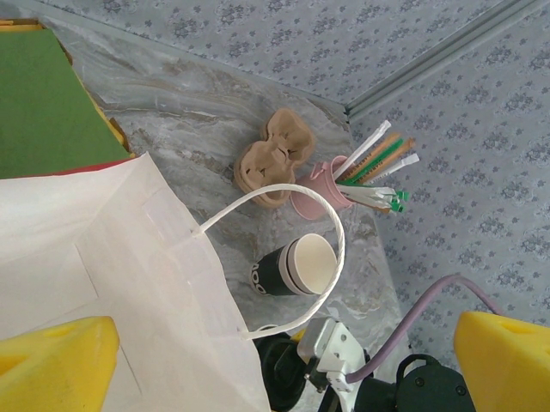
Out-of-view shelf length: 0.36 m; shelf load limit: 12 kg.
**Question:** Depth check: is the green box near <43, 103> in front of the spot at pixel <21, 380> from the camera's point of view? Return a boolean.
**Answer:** False

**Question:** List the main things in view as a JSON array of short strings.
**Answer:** ["white paper bag with a handle", "brown pulp cup holder", "pink bucket", "straws and wrapped sticks", "stacked paper cups", "green panel with yellow edges", "marbled countertop", "floral wallpaper", "yellow gripper fingers", "black and white mechanical parts", "purple cable"]

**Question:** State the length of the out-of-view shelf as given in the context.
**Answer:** 0.36 m

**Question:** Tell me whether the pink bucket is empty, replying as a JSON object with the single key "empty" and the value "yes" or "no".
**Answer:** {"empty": "no"}

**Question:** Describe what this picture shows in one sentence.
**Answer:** A gripper with yellow fingers is over a white paper bag on a marbled counter, near a brown pulp cup holder, a pink bucket of straws and some stacked paper cups, with floral wallpaper behind.

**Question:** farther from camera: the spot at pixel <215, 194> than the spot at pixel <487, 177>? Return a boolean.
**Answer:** False

